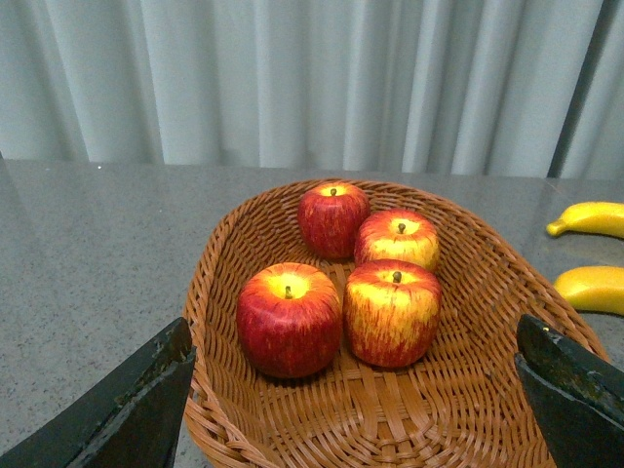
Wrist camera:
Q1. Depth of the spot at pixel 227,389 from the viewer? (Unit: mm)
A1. ~214 mm

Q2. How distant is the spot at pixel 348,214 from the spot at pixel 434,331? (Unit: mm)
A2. ~131 mm

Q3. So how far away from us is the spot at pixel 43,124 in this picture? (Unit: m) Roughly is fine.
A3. ~0.67 m

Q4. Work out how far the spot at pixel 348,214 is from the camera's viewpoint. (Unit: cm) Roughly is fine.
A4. ~34 cm

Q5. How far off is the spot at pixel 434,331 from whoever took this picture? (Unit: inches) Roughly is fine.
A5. ~10 in

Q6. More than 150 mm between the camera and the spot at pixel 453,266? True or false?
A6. true

